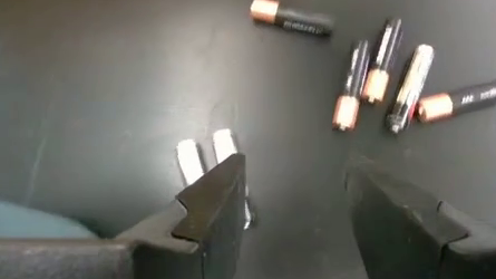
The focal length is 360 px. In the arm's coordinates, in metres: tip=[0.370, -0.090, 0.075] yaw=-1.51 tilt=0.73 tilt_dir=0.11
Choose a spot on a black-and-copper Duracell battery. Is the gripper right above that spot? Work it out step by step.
Black-and-copper Duracell battery: pixel (294, 20)
Spot straight below the gripper: (290, 201)
Error right in the picture ≈ 0.004 m
Error up in the picture ≈ 0.088 m
Picture right, in the arm's axes = (cos(yaw), sin(yaw)) = (cos(-1.51), sin(-1.51)) = (0.061, -0.998)
Picture up, in the arm's axes = (-sin(yaw), cos(yaw)) = (0.998, 0.061)
Move = error right * picture right + error up * picture up = 0.004 * (0.061, -0.998) + 0.088 * (0.998, 0.061) = (0.088, 0.001) m
Target = tip + move = (0.370, -0.090) + (0.088, 0.001) = (0.458, -0.089) m
Length of the move = sqrt(0.088^2 + 0.001^2) = 0.088 m
Lined up (within 0.02 m)? 0.088 >= 0.02, so no
